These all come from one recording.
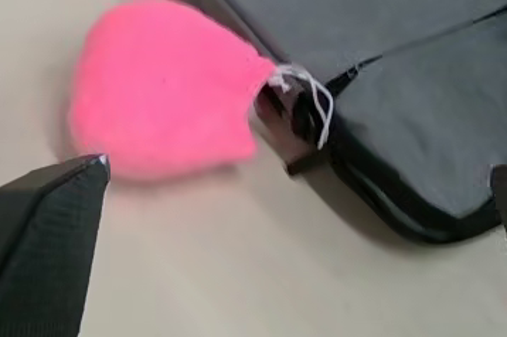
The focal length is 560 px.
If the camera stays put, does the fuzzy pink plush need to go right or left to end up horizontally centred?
right

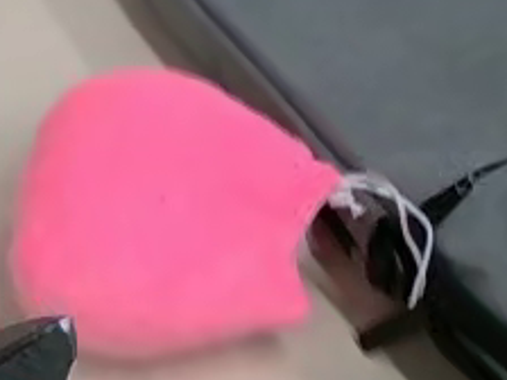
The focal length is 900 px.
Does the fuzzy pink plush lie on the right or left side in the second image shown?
left

